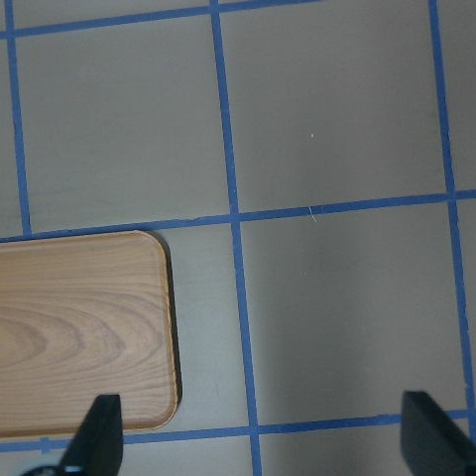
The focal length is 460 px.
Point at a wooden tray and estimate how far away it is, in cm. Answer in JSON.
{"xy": [42, 332], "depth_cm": 53.3}
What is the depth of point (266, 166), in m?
0.525
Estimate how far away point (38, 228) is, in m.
0.538
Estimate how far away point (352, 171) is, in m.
0.519
